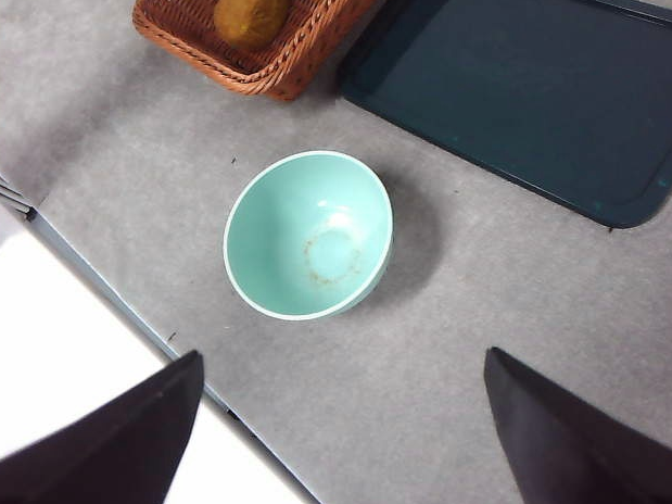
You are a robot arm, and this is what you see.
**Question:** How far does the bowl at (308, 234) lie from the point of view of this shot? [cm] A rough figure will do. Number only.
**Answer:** 38

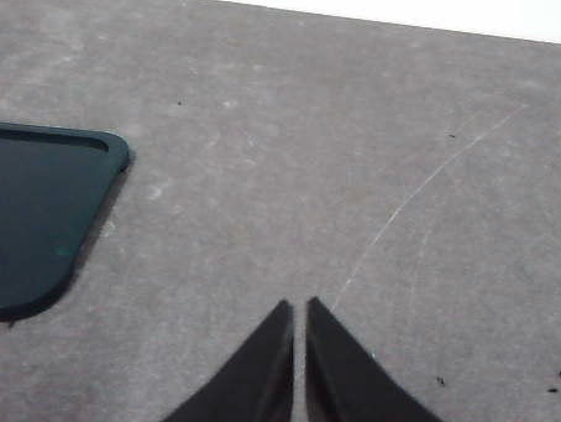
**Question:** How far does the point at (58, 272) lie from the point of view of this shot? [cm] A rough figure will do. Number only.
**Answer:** 28

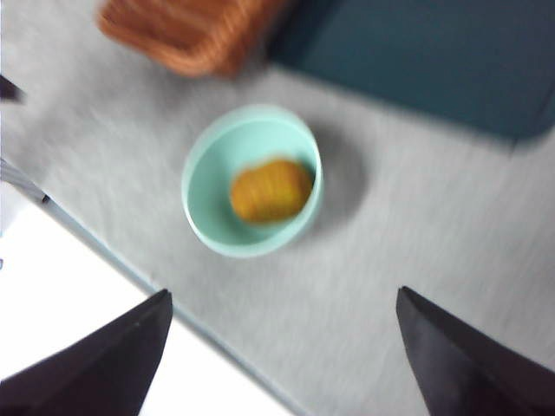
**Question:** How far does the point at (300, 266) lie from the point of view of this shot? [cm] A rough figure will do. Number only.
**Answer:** 33

